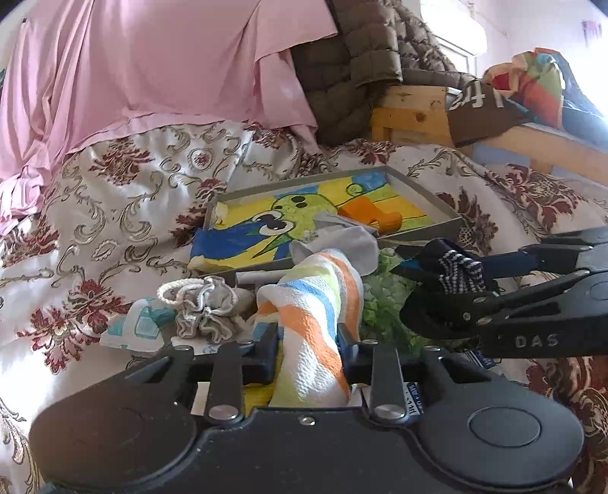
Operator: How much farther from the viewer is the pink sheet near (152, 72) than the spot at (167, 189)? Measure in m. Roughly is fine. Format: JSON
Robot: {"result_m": 0.19}
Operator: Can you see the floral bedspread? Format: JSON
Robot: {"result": true}
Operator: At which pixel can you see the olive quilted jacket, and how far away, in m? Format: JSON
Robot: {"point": [361, 72], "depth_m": 0.60}
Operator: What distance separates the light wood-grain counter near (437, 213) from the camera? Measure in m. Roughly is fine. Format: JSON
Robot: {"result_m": null}
